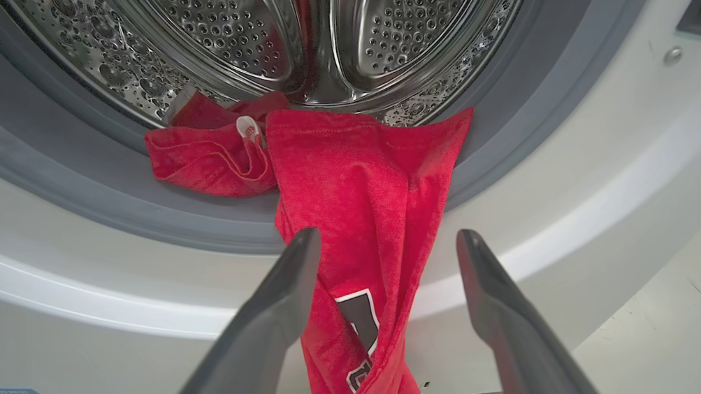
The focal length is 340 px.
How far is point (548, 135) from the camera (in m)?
0.171
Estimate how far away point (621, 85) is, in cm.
15.6
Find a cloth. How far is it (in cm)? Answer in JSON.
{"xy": [207, 151], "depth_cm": 19.8}
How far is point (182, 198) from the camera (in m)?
0.191
